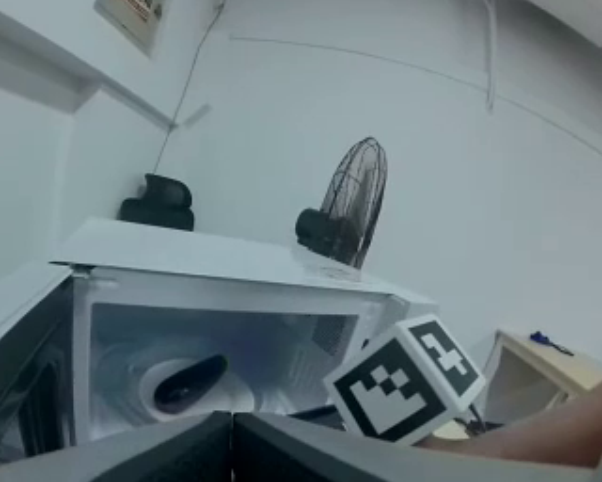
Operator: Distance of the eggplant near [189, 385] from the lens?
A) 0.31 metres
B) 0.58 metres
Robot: A
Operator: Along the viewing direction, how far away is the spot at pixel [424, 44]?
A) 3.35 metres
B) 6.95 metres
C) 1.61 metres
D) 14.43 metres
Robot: C
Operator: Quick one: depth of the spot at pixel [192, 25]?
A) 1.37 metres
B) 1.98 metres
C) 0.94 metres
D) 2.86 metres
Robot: A
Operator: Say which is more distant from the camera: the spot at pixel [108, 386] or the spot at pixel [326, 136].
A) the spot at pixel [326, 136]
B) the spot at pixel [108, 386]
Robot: A
